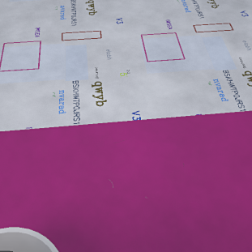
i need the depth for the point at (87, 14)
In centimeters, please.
54.2 cm
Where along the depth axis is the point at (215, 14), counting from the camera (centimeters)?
54.5 cm
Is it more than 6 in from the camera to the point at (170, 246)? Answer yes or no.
Yes
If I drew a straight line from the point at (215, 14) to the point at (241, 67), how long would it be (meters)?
0.125 m
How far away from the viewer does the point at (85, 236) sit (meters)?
0.314 m
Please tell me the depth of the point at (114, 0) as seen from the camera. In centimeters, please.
57.0 cm
